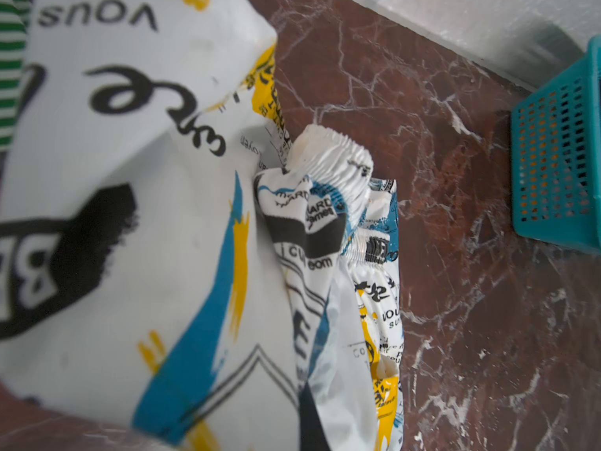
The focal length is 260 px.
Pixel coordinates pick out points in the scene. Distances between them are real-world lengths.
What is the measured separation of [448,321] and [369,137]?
0.234 metres

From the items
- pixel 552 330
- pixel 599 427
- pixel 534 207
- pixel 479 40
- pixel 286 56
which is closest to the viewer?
pixel 286 56

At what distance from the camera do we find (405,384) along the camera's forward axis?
0.299 metres

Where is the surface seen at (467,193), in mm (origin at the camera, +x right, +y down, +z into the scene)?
(231, -41, 377)

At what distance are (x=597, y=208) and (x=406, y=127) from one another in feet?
0.737

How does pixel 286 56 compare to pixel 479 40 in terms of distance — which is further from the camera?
pixel 479 40

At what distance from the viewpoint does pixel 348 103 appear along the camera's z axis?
0.295m

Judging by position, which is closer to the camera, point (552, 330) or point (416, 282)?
point (416, 282)

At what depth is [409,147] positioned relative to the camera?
332 millimetres

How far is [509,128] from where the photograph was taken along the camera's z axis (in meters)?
0.438

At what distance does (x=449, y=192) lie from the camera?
1.179 ft

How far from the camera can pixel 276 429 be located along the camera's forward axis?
61mm

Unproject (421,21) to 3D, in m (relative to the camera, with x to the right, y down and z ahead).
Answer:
(0.171, -0.271, 0.383)

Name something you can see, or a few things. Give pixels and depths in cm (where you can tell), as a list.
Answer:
- teal lattice basket [553,160]: 36.7 cm
- printed cloth [117,234]

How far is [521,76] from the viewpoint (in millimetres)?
501

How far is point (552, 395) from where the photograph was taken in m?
0.433

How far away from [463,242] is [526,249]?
153 mm

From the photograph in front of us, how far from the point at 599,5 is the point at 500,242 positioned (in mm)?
316
